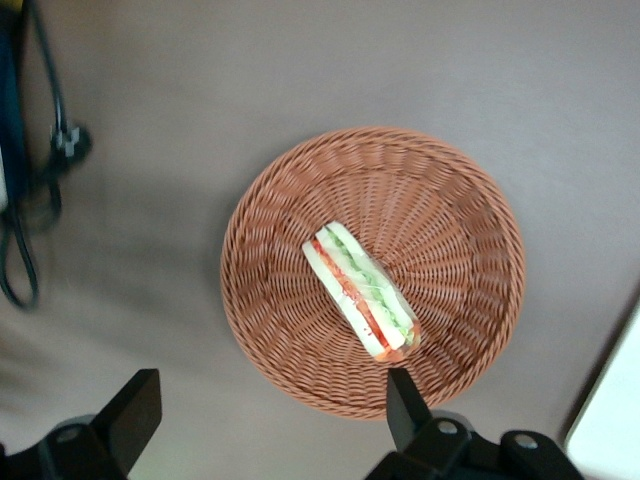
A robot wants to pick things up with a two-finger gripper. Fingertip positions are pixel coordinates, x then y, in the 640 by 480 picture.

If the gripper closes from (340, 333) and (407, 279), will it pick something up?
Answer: Yes

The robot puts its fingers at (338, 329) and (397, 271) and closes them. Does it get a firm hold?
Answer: Yes

